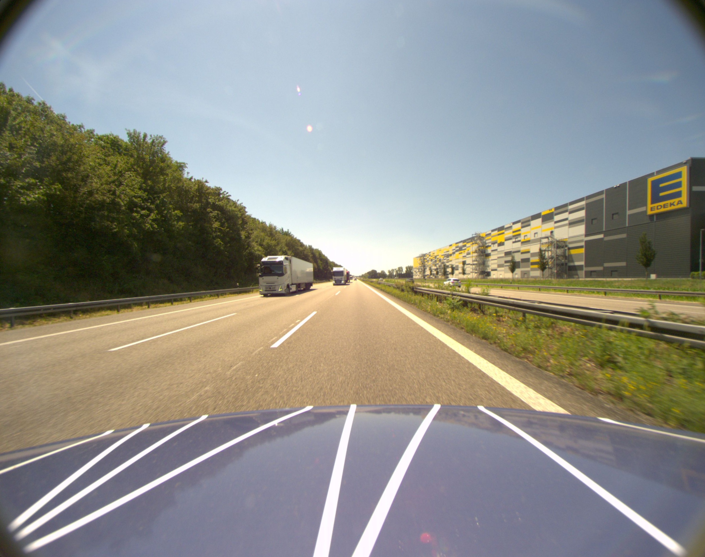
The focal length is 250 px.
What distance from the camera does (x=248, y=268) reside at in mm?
44777

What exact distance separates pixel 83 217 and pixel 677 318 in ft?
105

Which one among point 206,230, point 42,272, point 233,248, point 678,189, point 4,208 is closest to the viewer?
point 4,208

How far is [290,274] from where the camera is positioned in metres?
25.3

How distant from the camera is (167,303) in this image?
1926 centimetres

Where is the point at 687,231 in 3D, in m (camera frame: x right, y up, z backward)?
(77.74, 11.60, -57.75)

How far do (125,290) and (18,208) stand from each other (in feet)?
21.9

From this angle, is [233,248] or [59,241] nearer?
[59,241]

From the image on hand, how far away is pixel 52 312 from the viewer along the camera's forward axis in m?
10.7

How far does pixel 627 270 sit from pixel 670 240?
12153 mm

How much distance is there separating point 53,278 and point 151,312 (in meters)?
5.89

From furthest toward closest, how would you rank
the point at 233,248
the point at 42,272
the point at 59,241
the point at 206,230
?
the point at 233,248
the point at 206,230
the point at 59,241
the point at 42,272

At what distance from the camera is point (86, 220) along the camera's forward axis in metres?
16.6

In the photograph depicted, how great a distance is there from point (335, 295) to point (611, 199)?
9897 cm

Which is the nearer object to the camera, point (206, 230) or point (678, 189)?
point (206, 230)

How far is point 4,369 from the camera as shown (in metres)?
5.04

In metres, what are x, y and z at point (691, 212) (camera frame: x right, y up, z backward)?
(78.45, 16.05, -57.46)

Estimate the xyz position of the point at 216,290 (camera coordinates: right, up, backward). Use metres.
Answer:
(-15.43, -1.08, -27.84)

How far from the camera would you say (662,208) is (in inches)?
2439

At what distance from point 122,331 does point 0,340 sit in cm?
315

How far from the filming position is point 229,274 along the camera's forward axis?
112 ft

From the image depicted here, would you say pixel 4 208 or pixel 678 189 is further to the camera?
pixel 678 189

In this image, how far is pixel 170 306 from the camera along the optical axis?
1742 centimetres
